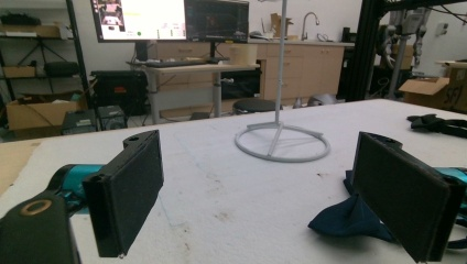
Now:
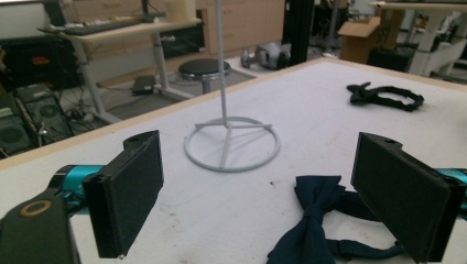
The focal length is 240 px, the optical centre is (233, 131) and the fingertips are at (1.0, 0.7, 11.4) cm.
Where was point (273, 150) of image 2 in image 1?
[322, 152]
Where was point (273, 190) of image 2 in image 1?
[320, 180]
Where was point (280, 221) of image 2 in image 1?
[325, 202]
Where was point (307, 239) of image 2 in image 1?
[356, 209]
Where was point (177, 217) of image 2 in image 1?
[222, 183]
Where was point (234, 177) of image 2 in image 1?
[280, 165]
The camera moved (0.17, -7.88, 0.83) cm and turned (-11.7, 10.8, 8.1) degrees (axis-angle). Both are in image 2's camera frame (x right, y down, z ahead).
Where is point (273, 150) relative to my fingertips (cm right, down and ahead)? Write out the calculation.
Same point in image 1: (322, 152)
Lens distortion: small
With the camera's turn undone = (322, 152) rotated by (11.7, -10.8, -8.1) degrees = (272, 94)
Shift in y = 94 - 150 = -56 px
Pixels from centre = 94 - 131 = -37 px
Depth = (focal length × move down - pixels from centre × move ahead) / shift = (240 × (-7.88) - (-37) × 0.83) / (-56) = (-1891.2 - (-30.71)) / (-56) = -1860.49 / (-56) = 33.2 cm
Right of the camera = (x - centre x) × depth / focal length = (273 - 233) × 33.2 / 240 = 5.5 cm
Down from the camera = (y - centre y) × depth / focal length = (150 - 131) × 33.2 / 240 = 2.6 cm
Offset = (right, down, depth) - fingertips = (5.5, 2.6, 33.2) - (1.0, 0.7, 11.4) = (4.5, 1.9, 21.8) cm
If I closed now, would that point be between the fingertips? no
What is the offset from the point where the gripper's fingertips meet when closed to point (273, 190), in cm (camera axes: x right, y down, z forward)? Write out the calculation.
Same point in image 1: (320, 180)
Lens distortion: small
With the camera's turn undone = (320, 180) rotated by (11.7, -10.8, -8.1) degrees = (273, 120)
Shift in y = 120 - 190 = -70 px
Pixels from centre = 120 - 131 = -11 px
Depth = (focal length × move down - pixels from centre × move ahead) / shift = (240 × (-7.88) - (-11) × 0.83) / (-70) = (-1891.2 - (-9.13)) / (-70) = -1882.07 / (-70) = 26.9 cm
Right of the camera = (x - centre x) × depth / focal length = (273 - 233) × 26.9 / 240 = 4.5 cm
Down from the camera = (y - centre y) × depth / focal length = (190 - 131) × 26.9 / 240 = 6.6 cm
Offset = (right, down, depth) - fingertips = (4.5, 6.6, 26.9) - (1.0, 0.7, 11.4) = (3.5, 5.9, 15.5) cm
If I closed now, would that point be between the fingertips? no
